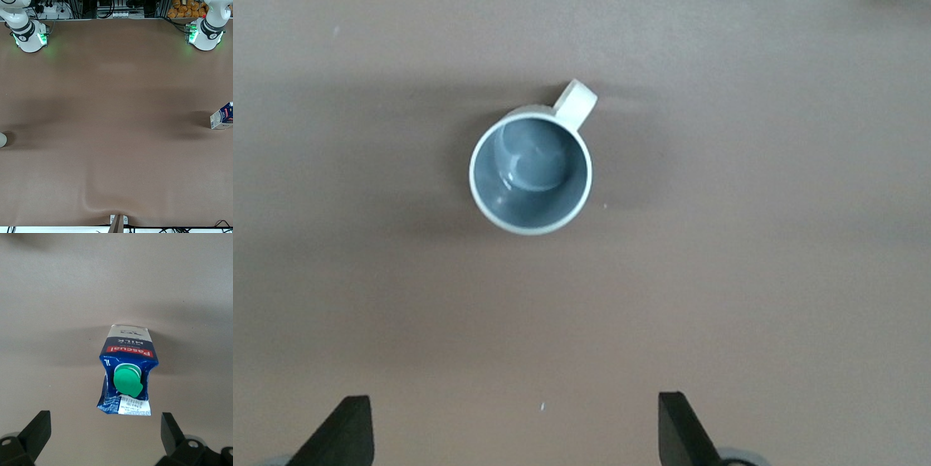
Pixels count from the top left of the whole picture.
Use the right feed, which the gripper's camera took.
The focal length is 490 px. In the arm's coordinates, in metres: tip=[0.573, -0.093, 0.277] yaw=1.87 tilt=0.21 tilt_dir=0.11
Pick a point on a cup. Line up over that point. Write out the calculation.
Cup: at (531, 171)
Spot straight below the gripper: (541, 222)
Error right in the picture ≈ -0.011 m
Error up in the picture ≈ 0.020 m
Picture right, in the arm's axes = (cos(yaw), sin(yaw)) = (cos(1.87), sin(1.87)) = (-0.295, 0.956)
Picture up, in the arm's axes = (-sin(yaw), cos(yaw)) = (-0.956, -0.295)
Move = error right × picture right + error up × picture up = -0.011 × (-0.295, 0.956) + 0.020 × (-0.956, -0.295) = (-0.016, -0.016) m
New position = tip + move = (0.573, -0.093) + (-0.016, -0.016) = (0.557, -0.109) m
Distance to move = √((-0.016)² + (-0.016)²) = 0.023 m
Lined up already (within 0.02 m)? 0.023 ≥ 0.02, so no
